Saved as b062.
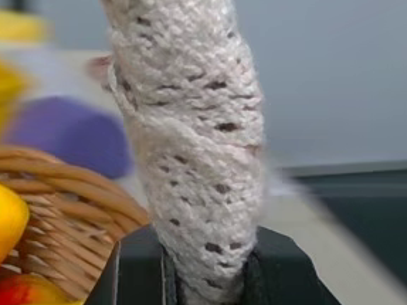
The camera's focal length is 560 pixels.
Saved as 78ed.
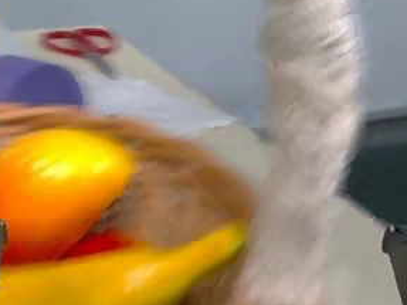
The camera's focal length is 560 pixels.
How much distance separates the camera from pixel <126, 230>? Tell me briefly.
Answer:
That's 0.261 m.
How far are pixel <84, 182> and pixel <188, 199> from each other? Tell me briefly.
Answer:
Just about 0.058 m.
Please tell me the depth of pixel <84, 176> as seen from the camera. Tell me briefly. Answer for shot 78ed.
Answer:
0.227 m, roughly.
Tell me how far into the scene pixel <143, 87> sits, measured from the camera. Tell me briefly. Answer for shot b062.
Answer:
Maybe 0.072 m.
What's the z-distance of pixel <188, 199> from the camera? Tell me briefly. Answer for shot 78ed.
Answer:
I'd say 0.267 m.
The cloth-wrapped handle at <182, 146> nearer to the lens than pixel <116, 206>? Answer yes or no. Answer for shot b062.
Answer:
yes
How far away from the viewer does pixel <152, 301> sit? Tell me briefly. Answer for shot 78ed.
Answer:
About 0.198 m from the camera.
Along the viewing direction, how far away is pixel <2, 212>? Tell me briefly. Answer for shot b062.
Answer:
Looks like 0.190 m.
